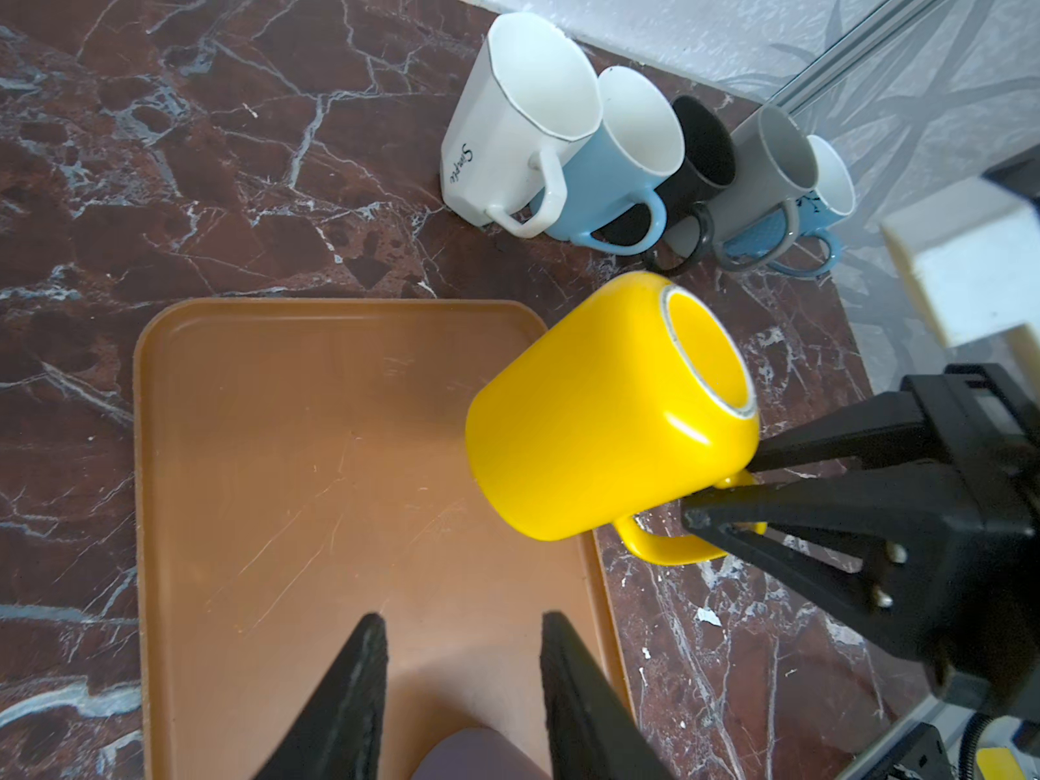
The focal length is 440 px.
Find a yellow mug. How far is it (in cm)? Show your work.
Position in the image: (616, 420)
Edges: (488, 384), (758, 439)
Span in pixels = sqrt((758 - 488)^2 + (439 - 384)^2) = 276 px
Physical span ≈ 10.1 cm
Distance = focal length * physical span / span in pixels = 440 * 10.1 / 276 = 16.1 cm
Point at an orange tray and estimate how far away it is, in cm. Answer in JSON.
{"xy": [313, 507], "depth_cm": 25.3}
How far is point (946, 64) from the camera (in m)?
0.542
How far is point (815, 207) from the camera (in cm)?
41.2
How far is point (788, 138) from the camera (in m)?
0.401
